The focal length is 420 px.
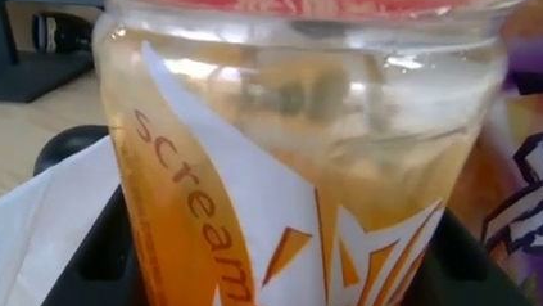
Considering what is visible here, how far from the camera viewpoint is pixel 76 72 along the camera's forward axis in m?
0.593

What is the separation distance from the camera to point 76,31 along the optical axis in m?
0.696

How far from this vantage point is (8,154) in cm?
38.5

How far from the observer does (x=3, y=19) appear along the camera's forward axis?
1.845ft

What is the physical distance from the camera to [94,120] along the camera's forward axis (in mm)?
475

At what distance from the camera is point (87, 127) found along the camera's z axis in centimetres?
37.3

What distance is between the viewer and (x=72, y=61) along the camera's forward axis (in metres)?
0.624

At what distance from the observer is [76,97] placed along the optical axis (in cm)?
53.3
